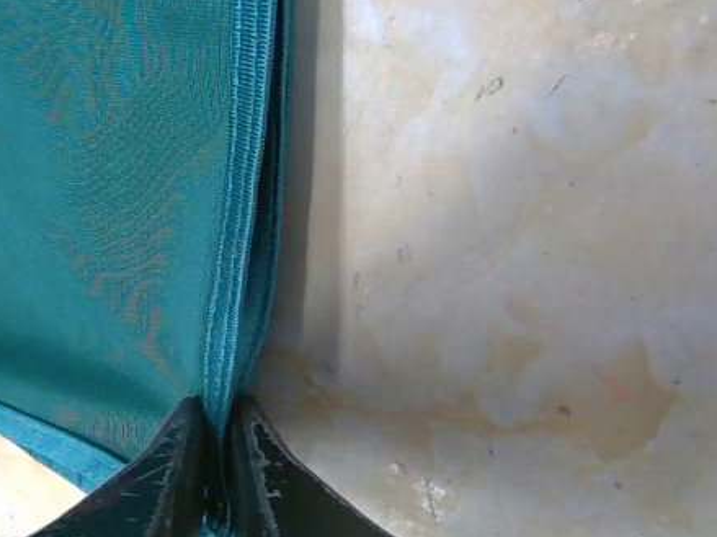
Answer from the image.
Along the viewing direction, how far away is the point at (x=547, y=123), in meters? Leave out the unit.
0.10
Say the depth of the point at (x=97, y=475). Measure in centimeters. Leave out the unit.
17
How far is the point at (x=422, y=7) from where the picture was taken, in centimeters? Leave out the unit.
10
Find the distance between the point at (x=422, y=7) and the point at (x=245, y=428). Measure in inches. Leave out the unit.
3
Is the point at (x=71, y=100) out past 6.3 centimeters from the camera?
yes
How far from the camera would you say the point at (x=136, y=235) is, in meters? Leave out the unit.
0.14
